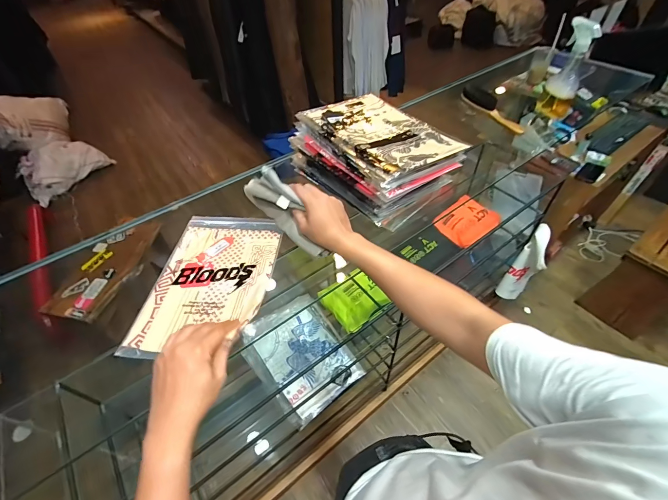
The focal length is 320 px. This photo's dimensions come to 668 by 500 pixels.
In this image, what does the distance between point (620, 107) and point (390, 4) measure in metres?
1.656

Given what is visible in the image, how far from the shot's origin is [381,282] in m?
0.511

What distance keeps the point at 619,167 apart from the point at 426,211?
913 millimetres

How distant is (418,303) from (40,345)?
2.080 meters

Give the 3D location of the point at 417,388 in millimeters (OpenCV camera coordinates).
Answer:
(396, 655, 1504)

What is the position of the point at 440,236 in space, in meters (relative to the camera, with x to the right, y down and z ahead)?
(0.454, -0.057, 1.361)

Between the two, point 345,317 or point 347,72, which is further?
point 347,72

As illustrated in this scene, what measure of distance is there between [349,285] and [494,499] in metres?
0.947

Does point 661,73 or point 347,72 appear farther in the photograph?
point 347,72

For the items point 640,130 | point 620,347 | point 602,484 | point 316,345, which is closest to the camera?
point 602,484

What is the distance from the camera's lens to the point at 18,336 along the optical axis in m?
1.622

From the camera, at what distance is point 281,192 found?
54.6 centimetres

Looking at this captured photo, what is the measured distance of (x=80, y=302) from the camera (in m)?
1.366

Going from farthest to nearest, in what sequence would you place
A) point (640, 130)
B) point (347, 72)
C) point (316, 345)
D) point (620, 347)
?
point (347, 72)
point (620, 347)
point (640, 130)
point (316, 345)

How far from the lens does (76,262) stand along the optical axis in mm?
1874

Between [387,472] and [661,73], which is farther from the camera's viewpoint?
[661,73]

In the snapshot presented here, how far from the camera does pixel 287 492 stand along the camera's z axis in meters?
1.249

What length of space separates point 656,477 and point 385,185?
0.452 m

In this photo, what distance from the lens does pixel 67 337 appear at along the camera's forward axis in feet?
5.609

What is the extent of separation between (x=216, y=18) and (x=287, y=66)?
0.619 m

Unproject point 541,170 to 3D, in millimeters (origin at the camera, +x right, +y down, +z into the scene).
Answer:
(899, -344, 1381)

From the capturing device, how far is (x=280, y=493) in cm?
121.8

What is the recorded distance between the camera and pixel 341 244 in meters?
0.540
